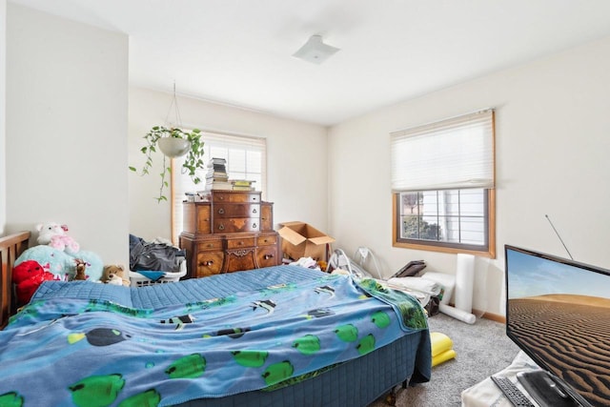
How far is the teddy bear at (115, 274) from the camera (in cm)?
207.4
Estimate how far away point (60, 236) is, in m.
1.852
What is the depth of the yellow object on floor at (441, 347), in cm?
210.2
